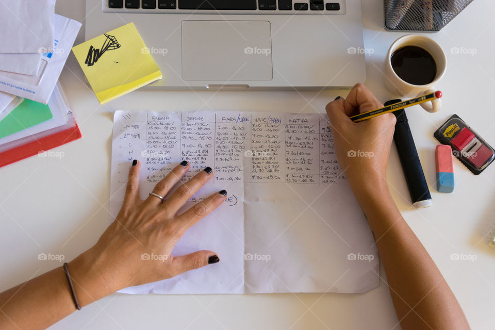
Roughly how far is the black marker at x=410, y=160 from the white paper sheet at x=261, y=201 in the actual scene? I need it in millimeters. 176 millimeters
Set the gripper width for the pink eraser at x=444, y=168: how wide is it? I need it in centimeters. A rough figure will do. 2 centimeters
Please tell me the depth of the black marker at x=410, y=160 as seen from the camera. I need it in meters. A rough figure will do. 0.53 meters
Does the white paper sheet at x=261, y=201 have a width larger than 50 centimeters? no
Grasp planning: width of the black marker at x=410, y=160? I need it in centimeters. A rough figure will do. 2 centimeters
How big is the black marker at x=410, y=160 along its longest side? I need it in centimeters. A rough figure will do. 13 centimeters
